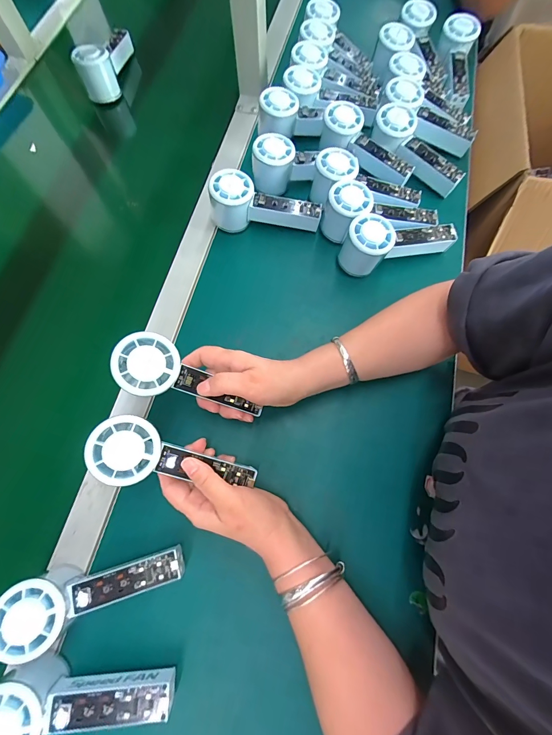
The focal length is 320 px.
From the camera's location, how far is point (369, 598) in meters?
0.318

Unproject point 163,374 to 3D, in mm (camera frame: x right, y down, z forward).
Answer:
(-104, 7, 296)

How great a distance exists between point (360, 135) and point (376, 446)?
1.450ft

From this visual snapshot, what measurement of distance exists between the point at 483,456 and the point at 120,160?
101.2cm

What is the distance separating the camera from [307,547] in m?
0.292

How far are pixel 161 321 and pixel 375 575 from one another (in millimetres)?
396

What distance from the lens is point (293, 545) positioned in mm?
284

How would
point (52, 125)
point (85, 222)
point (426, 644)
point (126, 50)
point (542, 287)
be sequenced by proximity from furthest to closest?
point (85, 222), point (52, 125), point (126, 50), point (426, 644), point (542, 287)

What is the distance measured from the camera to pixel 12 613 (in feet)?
0.866

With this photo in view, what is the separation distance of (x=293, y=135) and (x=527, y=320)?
0.456 meters

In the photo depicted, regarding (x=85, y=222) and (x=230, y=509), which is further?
(x=85, y=222)

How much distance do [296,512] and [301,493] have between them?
2.1cm

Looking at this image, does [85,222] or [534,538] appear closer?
[534,538]

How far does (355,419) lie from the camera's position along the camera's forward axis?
0.377 meters

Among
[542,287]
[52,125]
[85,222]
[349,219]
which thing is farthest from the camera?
[85,222]

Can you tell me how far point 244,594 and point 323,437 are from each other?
0.600 feet

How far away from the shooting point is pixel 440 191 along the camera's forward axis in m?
0.483

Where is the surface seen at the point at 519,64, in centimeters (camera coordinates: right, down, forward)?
(46.4, -57.9, 61.1)

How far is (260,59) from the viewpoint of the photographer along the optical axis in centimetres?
50.2

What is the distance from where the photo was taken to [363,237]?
0.388 m

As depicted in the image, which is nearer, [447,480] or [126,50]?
[447,480]

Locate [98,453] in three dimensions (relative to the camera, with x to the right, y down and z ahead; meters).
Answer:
(-0.147, 0.071, 0.265)

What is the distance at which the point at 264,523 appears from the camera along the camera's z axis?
27.7 cm
